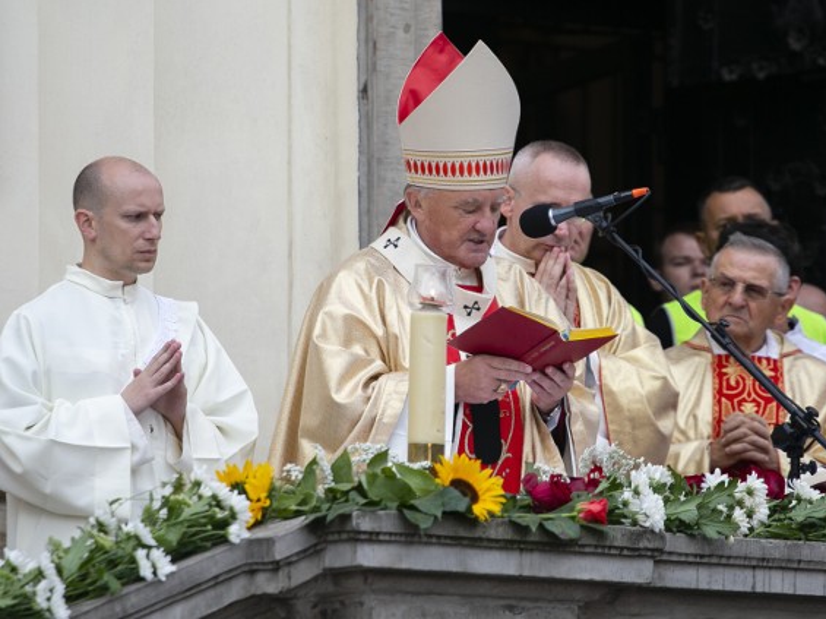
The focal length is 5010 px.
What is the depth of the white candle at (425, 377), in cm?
1217.2
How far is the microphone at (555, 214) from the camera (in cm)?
1391.4
